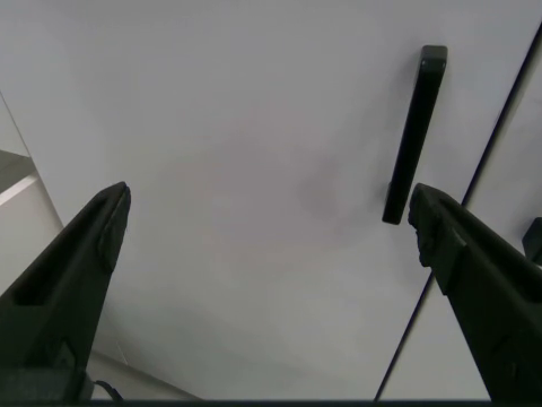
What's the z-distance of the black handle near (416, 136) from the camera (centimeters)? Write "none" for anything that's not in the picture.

20.1 cm

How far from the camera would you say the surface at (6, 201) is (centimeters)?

37.1 cm

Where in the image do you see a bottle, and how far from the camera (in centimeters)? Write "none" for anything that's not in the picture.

none

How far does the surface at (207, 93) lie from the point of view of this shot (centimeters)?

25.1 cm

